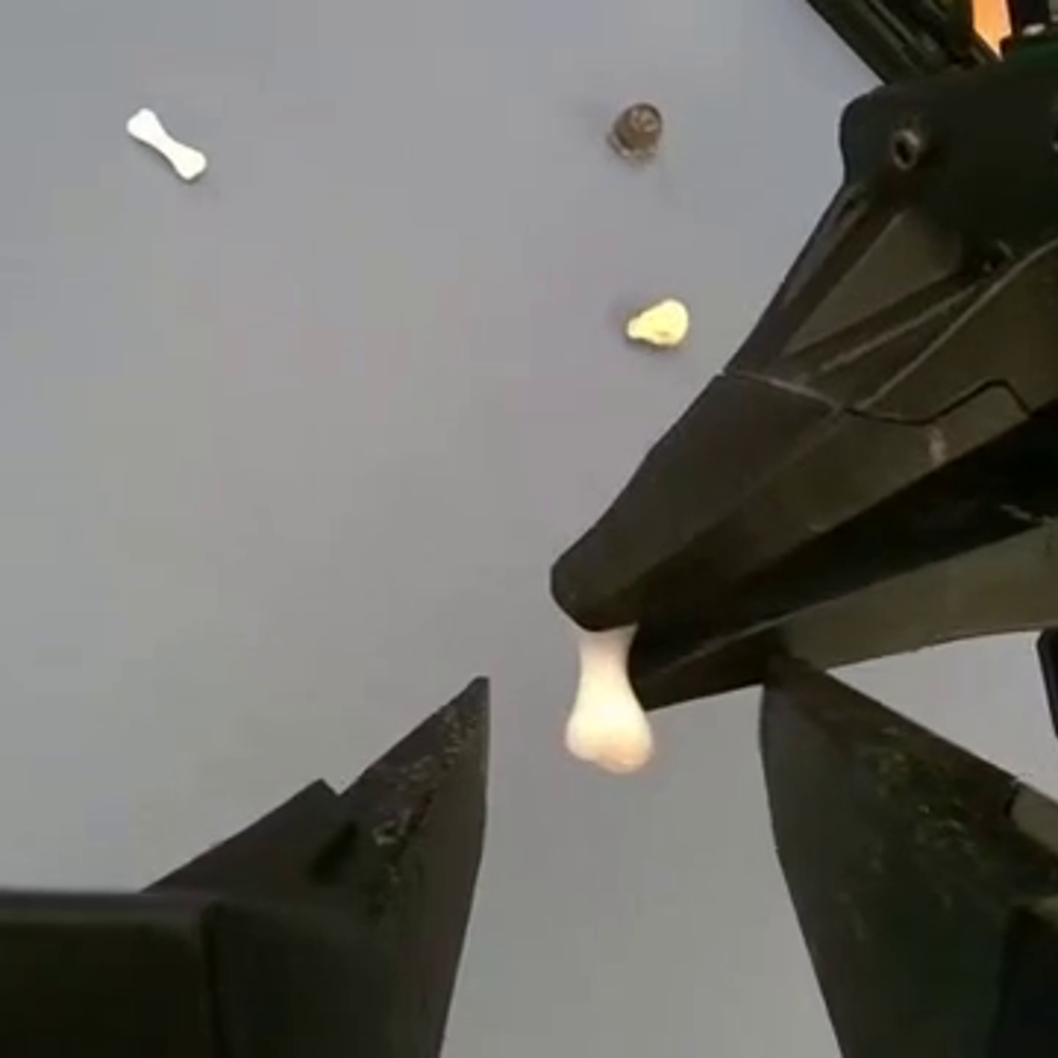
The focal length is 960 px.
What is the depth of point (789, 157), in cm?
42.9
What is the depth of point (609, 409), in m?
0.336
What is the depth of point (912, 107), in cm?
11.7
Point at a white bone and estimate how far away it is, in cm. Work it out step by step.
Pixel: (606, 730)
Edge pixels: (608, 633), (608, 768)
Apparent span = 768 - 633 = 135 px
True span ≈ 1.5 cm
Distance = focal length * true span / apparent span = 960 * 1.5 / 135 = 10.7 cm
